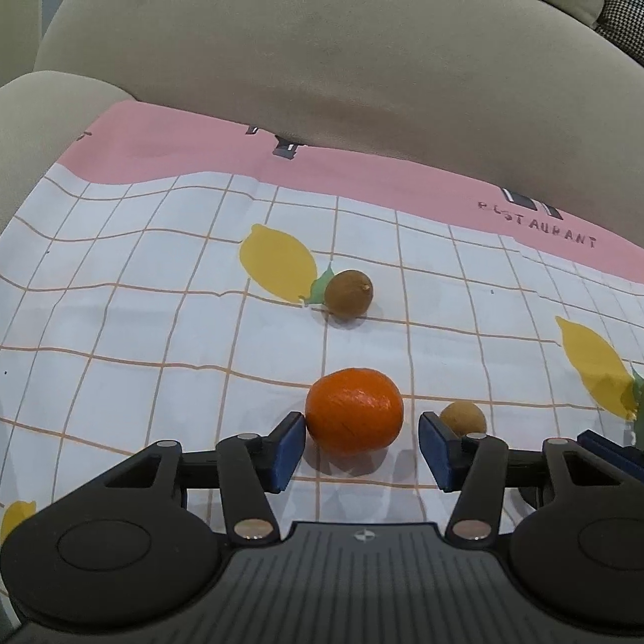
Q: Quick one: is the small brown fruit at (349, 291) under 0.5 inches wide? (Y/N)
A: N
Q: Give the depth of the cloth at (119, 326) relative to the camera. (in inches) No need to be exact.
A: Looks like 7 inches.
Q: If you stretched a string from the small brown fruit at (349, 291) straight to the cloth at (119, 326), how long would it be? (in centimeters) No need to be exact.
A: It comes to 13 centimeters.
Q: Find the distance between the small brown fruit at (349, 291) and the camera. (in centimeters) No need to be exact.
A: About 20 centimeters from the camera.
